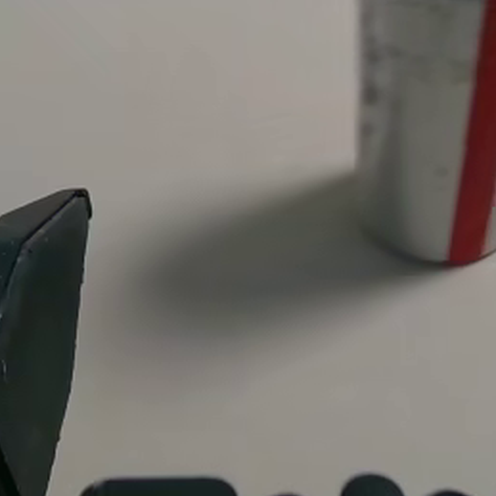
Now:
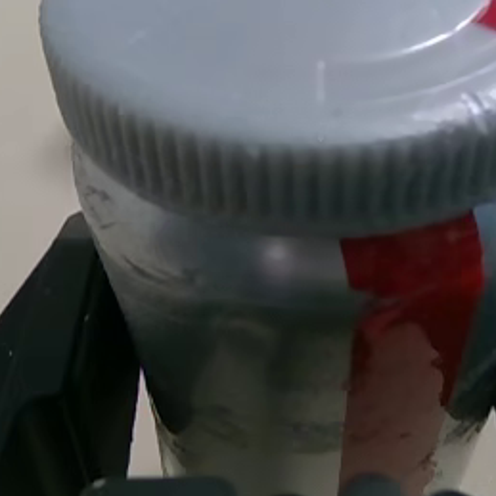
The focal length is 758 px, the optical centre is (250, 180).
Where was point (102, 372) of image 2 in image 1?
on the gripper
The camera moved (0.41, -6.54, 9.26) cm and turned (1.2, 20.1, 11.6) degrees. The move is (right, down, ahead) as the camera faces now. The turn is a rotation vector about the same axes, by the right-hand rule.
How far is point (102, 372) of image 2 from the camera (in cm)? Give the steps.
Same point in image 1: it moves with the camera, so can't triangulate
Estimated depth ~ 8.7 cm
